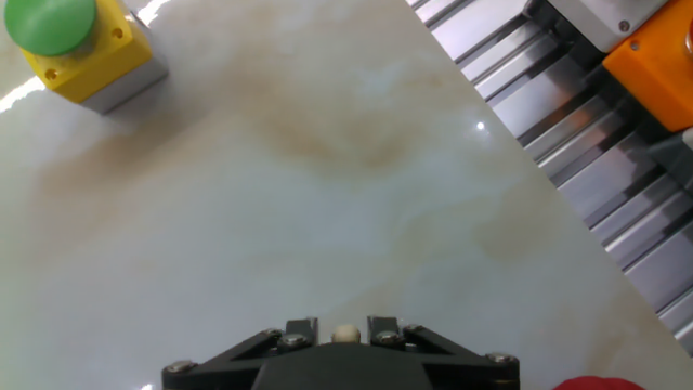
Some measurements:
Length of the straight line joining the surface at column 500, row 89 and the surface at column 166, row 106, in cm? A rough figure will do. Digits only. 27
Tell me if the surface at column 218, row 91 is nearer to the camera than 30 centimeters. Nope.
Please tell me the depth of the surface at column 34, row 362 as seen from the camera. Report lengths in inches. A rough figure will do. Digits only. 14
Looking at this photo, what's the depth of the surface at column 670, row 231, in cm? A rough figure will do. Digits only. 37
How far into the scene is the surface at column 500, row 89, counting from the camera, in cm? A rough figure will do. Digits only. 39
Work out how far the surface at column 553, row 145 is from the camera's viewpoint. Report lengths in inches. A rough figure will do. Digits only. 15
